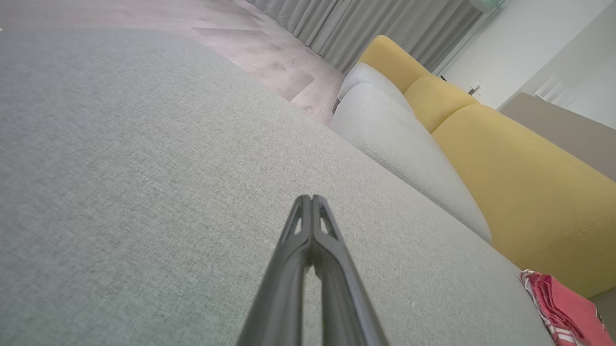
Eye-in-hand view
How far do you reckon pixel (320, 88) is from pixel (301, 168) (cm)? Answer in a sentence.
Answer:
The distance from pixel (320, 88) to pixel (301, 168) is 202 cm.
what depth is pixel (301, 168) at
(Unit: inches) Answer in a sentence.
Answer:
From where the picture was taken, pixel (301, 168) is about 11 in away.
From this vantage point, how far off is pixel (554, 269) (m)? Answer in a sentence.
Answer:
The distance from the camera to pixel (554, 269) is 0.66 m.
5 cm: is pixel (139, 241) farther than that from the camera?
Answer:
Yes.
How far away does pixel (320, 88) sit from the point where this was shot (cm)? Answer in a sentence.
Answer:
Looking through the camera, pixel (320, 88) is about 215 cm away.
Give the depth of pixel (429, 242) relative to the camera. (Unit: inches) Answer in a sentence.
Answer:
From the viewpoint of this photo, pixel (429, 242) is 12 in away.
